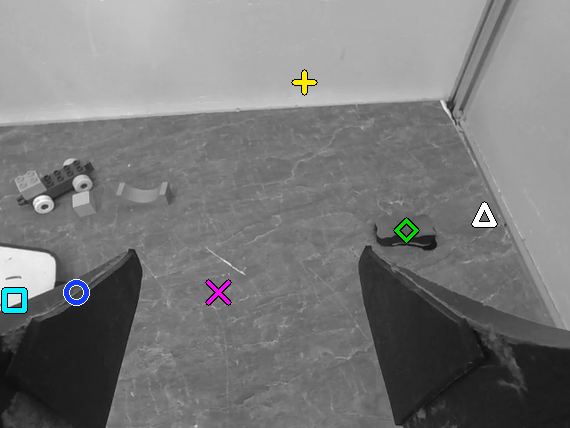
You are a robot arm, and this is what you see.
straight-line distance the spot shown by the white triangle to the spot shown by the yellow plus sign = 36.0 centimetres
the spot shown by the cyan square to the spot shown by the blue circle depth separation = 31.6 centimetres
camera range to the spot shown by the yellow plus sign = 68.2 centimetres
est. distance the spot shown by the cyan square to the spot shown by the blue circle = 41.3 centimetres
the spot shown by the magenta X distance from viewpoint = 47.7 centimetres
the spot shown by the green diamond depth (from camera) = 50.4 centimetres
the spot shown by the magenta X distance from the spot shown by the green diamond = 25.1 centimetres
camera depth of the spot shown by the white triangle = 54.6 centimetres
